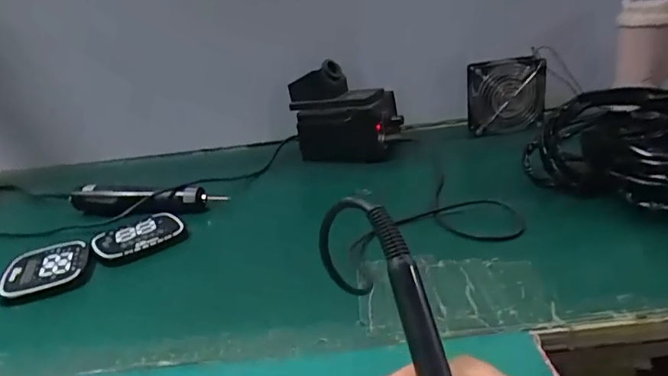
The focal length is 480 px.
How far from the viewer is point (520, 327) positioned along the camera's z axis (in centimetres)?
38.7

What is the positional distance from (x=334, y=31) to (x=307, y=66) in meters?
0.171

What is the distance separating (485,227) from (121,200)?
1.637 ft

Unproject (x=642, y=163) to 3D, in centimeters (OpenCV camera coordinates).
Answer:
(33.6, -2.6, 52.3)

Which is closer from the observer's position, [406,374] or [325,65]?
[406,374]

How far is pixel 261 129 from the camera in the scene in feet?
3.076

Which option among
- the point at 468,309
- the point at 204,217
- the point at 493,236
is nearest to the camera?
the point at 468,309

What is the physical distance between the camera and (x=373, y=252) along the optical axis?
0.514 metres

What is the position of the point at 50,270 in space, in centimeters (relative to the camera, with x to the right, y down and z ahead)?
(-32.1, 9.4, 54.5)

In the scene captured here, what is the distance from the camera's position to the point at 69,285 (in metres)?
0.541

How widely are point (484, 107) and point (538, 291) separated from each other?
44.8 centimetres

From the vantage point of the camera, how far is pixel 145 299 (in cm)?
61.2

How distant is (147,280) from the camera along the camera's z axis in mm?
602

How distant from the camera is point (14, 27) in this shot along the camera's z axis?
0.720 meters

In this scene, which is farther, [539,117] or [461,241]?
[539,117]

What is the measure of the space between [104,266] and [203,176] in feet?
1.102

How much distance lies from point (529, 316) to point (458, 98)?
35.29 inches

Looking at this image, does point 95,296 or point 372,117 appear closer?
point 95,296

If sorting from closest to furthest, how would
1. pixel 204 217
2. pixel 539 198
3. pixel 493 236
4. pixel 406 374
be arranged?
pixel 406 374 < pixel 493 236 < pixel 539 198 < pixel 204 217

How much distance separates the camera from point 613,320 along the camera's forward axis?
0.381 m

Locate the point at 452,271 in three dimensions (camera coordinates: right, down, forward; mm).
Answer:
(118, 84, 481)

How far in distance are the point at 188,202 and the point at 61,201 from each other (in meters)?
0.227

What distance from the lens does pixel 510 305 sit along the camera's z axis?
0.416 metres
